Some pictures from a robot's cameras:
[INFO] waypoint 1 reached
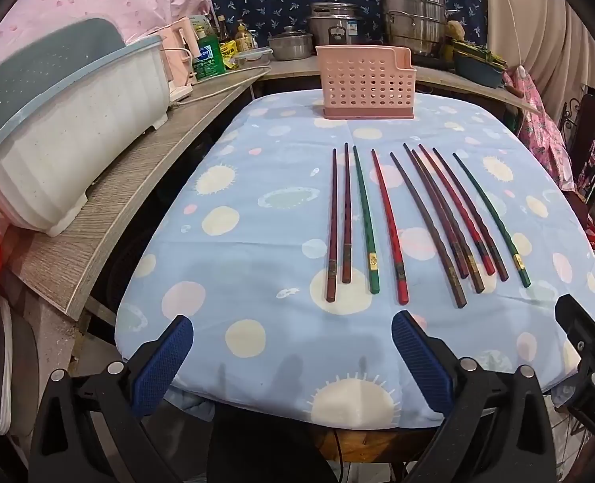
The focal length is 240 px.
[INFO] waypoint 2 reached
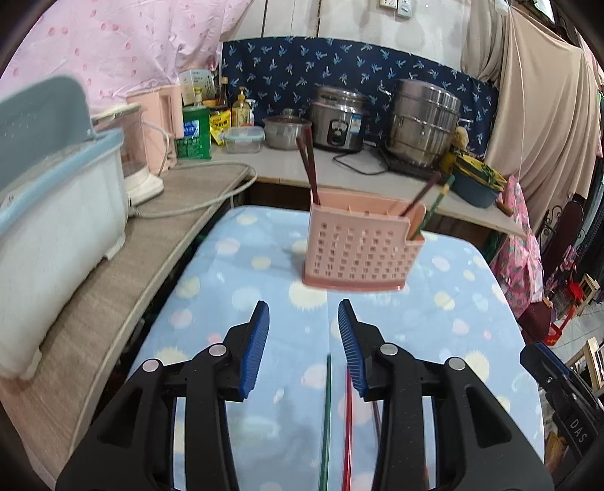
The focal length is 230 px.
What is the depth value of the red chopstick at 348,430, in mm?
200 mm
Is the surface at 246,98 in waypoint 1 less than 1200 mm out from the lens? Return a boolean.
True
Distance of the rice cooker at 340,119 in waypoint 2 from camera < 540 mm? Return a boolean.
False
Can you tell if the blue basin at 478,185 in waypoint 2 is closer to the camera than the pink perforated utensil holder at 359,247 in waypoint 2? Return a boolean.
False
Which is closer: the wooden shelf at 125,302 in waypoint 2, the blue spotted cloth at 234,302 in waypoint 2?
The wooden shelf
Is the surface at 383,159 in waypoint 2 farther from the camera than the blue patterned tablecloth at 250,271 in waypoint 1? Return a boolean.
True
